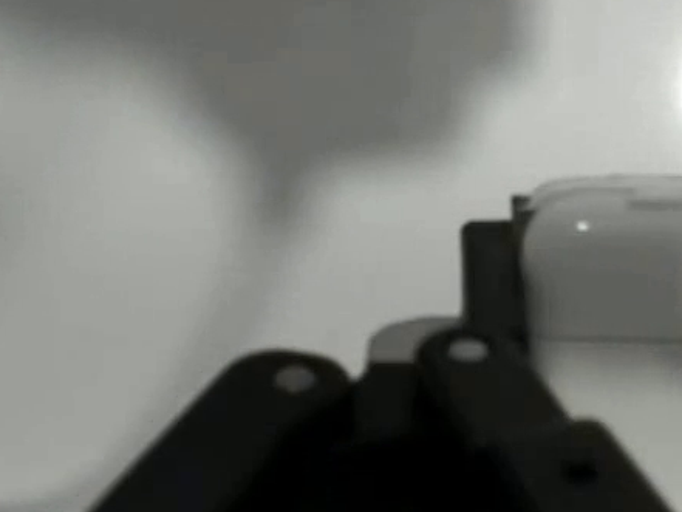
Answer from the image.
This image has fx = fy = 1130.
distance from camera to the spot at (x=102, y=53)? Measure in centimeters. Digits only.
20.8
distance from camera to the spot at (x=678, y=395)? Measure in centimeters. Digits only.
14.5
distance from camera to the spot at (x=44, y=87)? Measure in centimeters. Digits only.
21.0
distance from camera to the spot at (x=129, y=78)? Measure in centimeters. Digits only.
21.1
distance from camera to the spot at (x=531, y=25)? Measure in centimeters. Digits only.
21.2
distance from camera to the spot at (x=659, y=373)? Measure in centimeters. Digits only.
14.5
